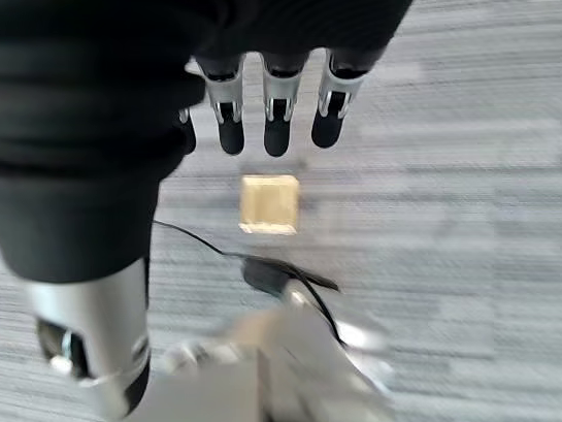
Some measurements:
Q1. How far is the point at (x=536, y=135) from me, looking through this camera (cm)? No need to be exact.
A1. 59 centimeters

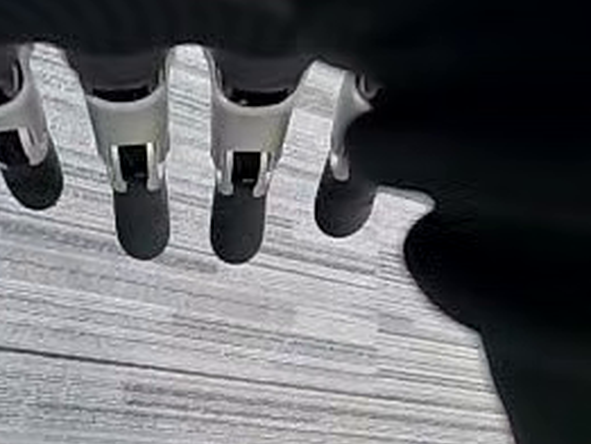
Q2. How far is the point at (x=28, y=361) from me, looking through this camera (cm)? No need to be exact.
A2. 51 centimeters

